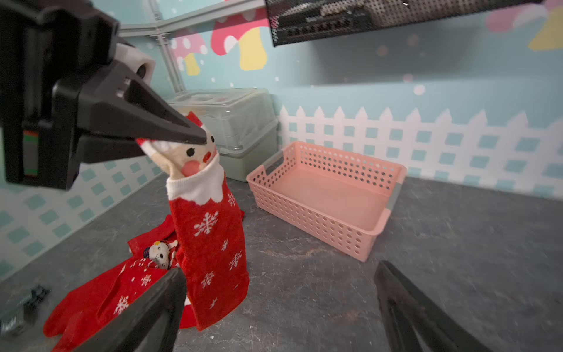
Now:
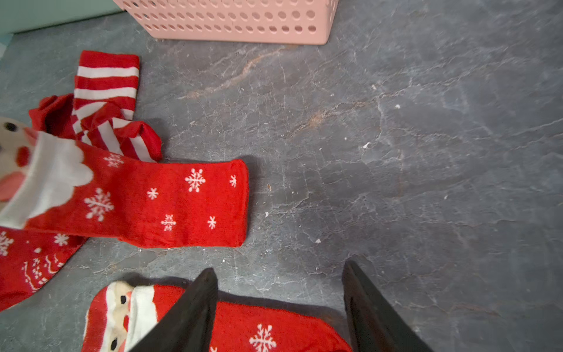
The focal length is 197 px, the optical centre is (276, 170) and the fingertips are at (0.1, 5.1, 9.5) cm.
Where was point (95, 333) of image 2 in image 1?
out of view
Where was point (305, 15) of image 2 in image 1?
[354, 239]
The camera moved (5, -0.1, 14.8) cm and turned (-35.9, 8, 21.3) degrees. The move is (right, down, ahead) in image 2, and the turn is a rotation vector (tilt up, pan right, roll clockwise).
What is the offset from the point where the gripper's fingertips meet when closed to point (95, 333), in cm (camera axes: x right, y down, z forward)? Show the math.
Match in image 1: out of view, so can't triangulate
Estimated depth ≈ 19.6 cm
Right of the camera ≈ -18.1 cm
Down from the camera ≈ 15.1 cm
From the fingertips = (right, down, depth) - fingertips = (-18.1, 15.1, 19.6) - (0.1, 5.1, 9.5) = (-18.2, 10.0, 10.1) cm
Between the fingers? no
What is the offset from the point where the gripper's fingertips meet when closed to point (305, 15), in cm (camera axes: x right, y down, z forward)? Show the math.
Match in image 1: (354, 239)
Lens distortion: small, but non-square pixels can throw off triangulation
Estimated depth ≈ 19.9 cm
Right of the camera ≈ 2.9 cm
Down from the camera ≈ -14.6 cm
From the fingertips = (right, down, depth) - fingertips = (2.9, -14.6, 19.9) - (0.1, 5.1, 9.5) = (2.8, -19.7, 10.4) cm
Between the fingers? no
